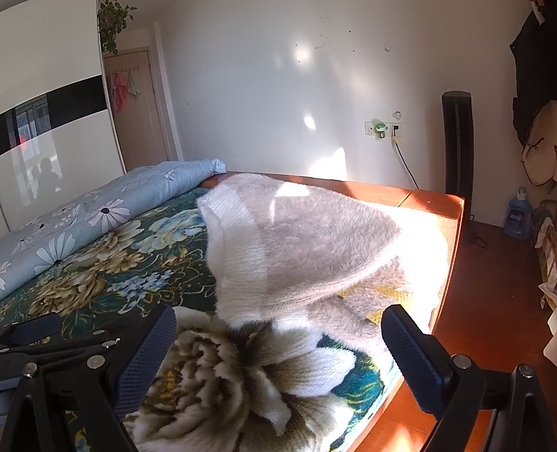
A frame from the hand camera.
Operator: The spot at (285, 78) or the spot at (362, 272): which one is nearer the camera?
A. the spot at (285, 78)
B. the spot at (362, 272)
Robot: B.
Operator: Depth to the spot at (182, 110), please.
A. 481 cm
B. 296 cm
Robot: B.
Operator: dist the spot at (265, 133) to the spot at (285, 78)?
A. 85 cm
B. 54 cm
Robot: B.
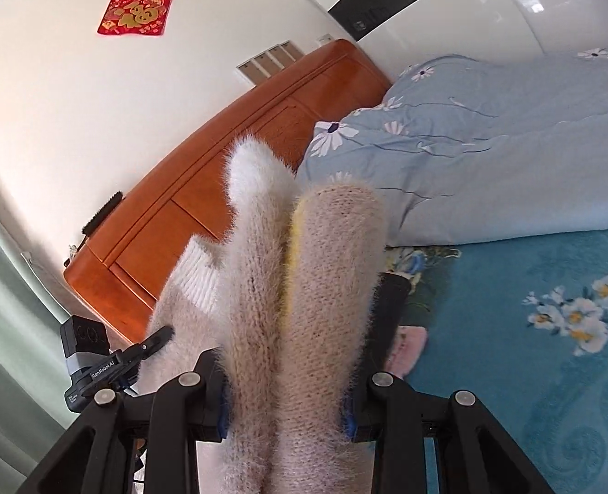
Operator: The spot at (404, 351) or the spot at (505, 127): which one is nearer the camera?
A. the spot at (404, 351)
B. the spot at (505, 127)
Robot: A.
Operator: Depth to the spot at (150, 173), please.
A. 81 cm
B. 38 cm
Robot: A.
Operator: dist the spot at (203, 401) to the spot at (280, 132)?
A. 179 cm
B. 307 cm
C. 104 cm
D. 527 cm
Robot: C.
